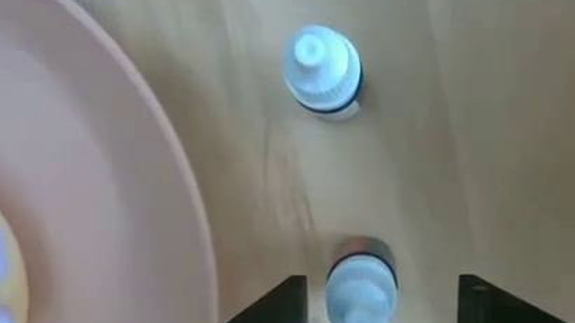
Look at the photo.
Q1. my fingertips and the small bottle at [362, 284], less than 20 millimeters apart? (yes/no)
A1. yes

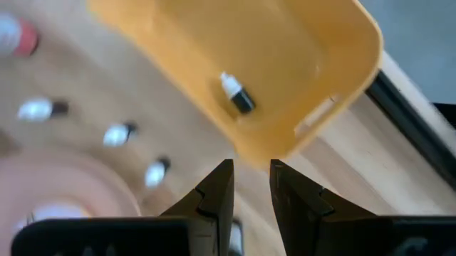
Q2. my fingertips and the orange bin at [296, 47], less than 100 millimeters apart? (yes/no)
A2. no

